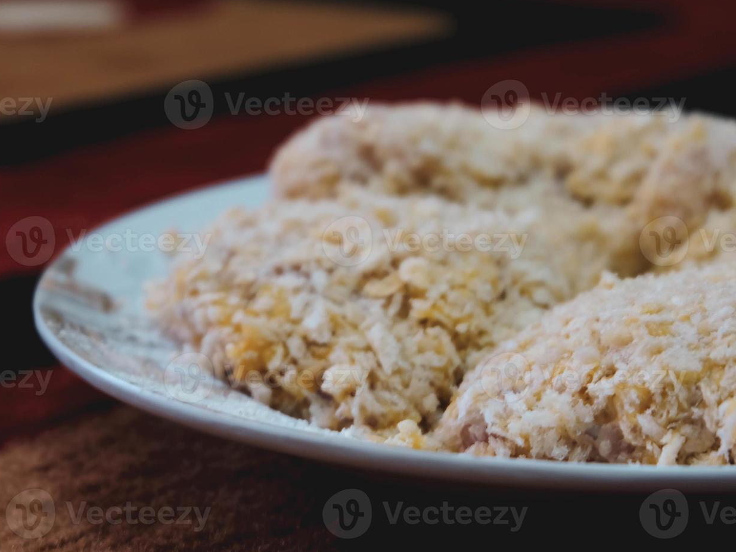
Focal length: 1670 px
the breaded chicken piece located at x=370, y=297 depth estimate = 317 mm
